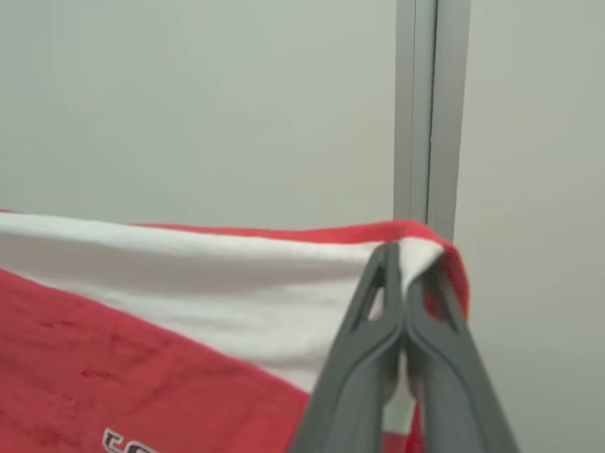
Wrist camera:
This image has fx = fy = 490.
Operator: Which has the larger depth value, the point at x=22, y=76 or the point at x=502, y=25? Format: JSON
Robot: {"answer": "point at x=22, y=76"}
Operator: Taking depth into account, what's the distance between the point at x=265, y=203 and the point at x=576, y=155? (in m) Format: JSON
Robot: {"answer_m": 0.36}
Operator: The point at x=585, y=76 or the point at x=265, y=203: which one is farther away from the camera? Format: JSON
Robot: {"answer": "point at x=265, y=203"}
